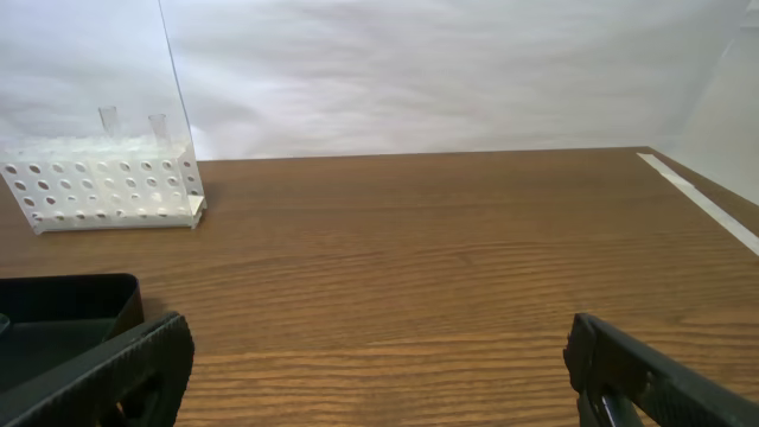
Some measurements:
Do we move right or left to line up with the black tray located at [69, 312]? Left
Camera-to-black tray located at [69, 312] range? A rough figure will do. 12 in
